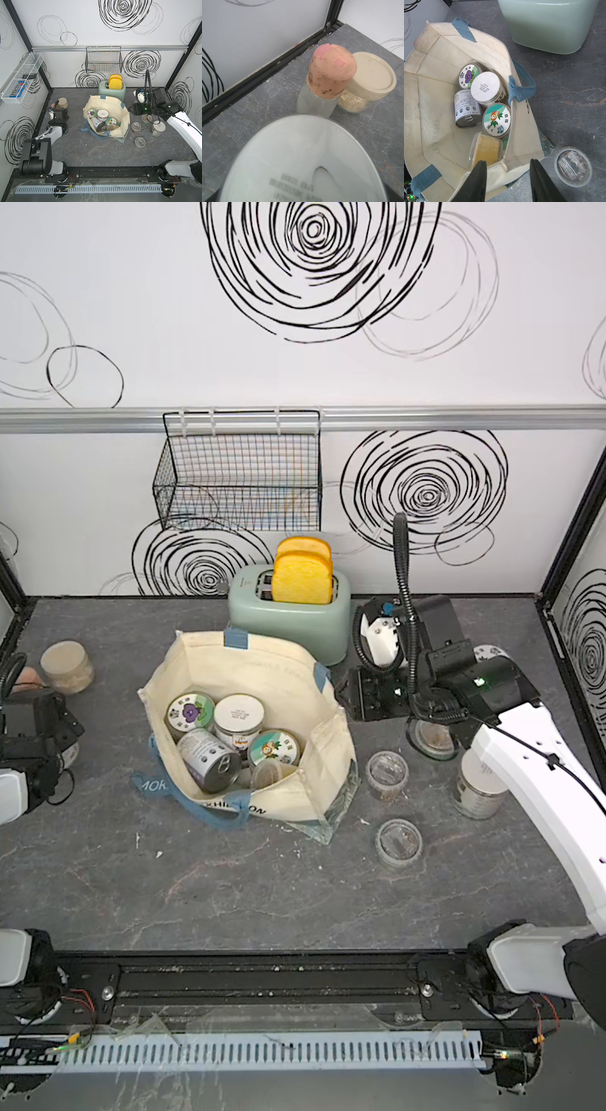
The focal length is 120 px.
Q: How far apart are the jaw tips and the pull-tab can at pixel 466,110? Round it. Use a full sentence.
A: From the fingertips, the distance to the pull-tab can at pixel 466,110 comes to 10 inches.
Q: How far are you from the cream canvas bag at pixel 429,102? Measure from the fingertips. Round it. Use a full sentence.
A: The cream canvas bag at pixel 429,102 is located 11 inches from the end effector's fingertips.
